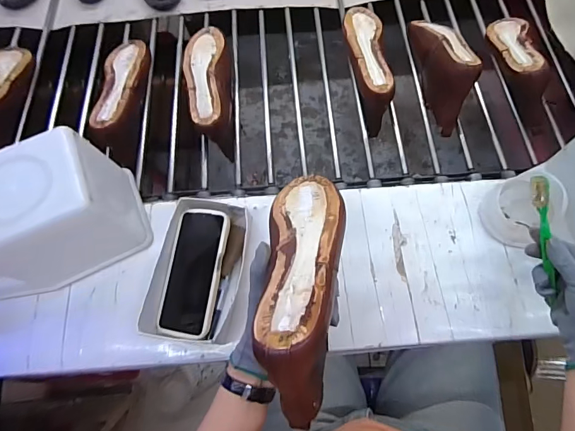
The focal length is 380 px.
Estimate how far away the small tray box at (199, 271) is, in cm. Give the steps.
Edges: (215, 201), (179, 340)
True size across the view: about 20.2 cm
Size in pixels = sqrt((215 - 179)^2 + (340 - 201)^2) = 144 px
Depth = focal length * true size / size in pixels = 380 * 20.2 / 144 = 53.3 cm
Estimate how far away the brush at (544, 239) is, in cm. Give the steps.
Edges: (539, 175), (550, 288)
True size across the view: about 13.3 cm
Size in pixels = sqrt((550 - 539)^2 + (288 - 175)^2) = 114 px
Depth = focal length * true size / size in pixels = 380 * 13.3 / 114 = 44.3 cm
